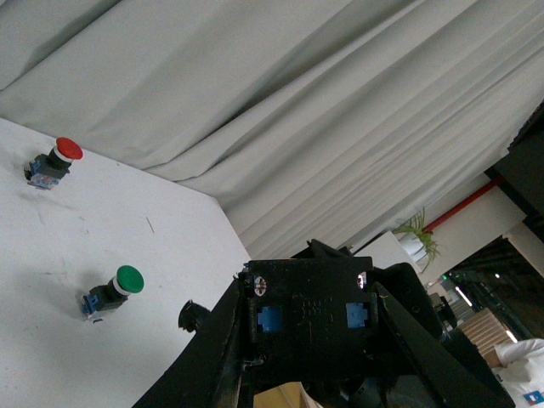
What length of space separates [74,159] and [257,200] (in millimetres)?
635

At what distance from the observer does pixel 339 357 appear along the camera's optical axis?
82mm

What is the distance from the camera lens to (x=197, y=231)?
800 mm

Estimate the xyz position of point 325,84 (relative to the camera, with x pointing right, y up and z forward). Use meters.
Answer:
(0.120, 0.280, 0.761)

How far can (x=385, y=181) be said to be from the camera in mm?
1460

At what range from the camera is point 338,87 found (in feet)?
2.521

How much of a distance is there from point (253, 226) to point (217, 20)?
2.529 feet

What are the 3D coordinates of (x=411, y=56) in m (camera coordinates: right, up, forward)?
(0.359, 0.393, 0.867)

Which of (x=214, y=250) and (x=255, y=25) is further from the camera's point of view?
(x=214, y=250)

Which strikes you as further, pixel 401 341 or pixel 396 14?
pixel 396 14

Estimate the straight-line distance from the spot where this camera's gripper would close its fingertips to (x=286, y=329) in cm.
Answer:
2.2

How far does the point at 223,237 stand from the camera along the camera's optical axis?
911mm

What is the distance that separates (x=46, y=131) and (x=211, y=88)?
0.926 feet

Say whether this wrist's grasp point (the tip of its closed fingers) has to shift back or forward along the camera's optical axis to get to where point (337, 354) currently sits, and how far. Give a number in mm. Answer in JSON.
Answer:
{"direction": "back", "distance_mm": 20}

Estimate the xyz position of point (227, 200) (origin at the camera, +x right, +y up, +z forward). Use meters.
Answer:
(-0.134, 0.026, 1.015)

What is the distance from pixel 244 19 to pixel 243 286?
542mm

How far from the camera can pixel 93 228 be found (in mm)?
512

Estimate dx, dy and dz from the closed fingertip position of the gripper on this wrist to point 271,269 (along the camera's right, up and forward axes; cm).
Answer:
(-0.9, 0.6, -1.6)

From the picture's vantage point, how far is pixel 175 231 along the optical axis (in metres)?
0.719

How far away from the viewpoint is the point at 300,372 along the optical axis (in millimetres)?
80

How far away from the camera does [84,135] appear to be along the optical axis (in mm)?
588

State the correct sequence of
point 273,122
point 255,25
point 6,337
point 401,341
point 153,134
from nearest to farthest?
point 401,341
point 6,337
point 255,25
point 153,134
point 273,122

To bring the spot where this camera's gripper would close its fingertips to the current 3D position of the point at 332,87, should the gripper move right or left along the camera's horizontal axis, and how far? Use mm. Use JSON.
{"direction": "right", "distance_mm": 127}

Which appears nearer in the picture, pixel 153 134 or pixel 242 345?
pixel 242 345

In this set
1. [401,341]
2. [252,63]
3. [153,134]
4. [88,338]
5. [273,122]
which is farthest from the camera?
[273,122]

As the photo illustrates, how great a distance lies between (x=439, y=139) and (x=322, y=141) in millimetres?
681

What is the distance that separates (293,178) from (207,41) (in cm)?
54.7
